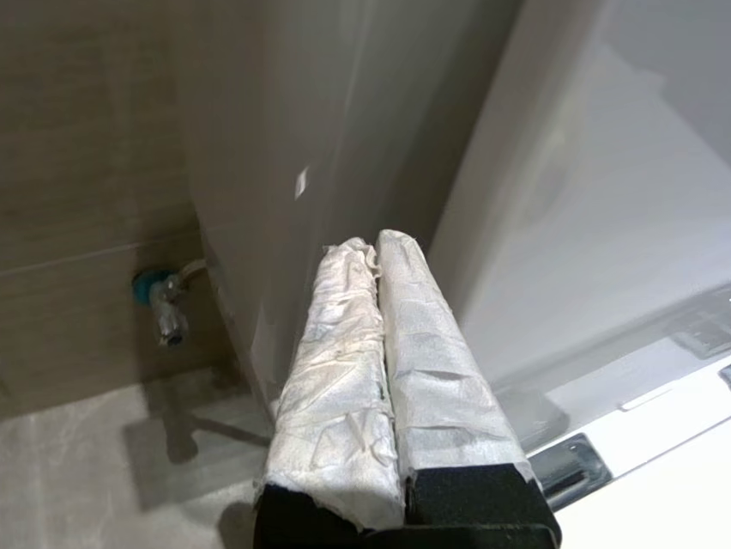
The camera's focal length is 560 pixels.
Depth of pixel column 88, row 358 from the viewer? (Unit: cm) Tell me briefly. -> 62.2 cm or so.
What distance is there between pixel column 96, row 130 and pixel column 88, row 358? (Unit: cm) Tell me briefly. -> roughly 32.4 cm
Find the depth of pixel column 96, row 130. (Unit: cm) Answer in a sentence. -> Pixel column 96, row 130 sits about 40.5 cm away.
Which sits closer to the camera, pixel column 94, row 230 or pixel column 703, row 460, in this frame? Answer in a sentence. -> Pixel column 703, row 460 sits closer.
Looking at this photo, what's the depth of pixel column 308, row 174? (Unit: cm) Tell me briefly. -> 17.9 cm.
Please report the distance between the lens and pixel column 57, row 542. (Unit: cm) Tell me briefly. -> Estimated at 58.4 cm.
